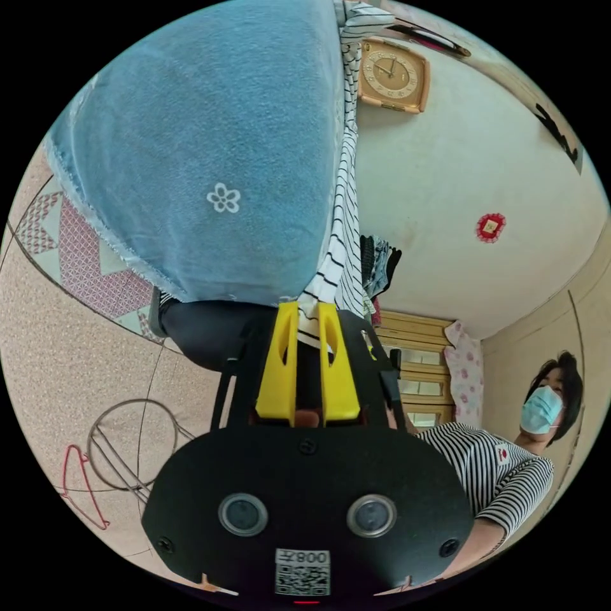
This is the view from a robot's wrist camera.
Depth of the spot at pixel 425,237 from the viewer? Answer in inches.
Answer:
Looks like 55 in.
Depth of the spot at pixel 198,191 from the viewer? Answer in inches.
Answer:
Looks like 4 in.
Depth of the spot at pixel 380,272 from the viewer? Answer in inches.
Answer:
Looks like 51 in.
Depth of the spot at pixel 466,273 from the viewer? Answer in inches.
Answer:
Looks like 62 in.
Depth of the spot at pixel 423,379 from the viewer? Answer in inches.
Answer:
Looks like 87 in.
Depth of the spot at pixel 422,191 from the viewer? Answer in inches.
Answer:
Looks like 40 in.
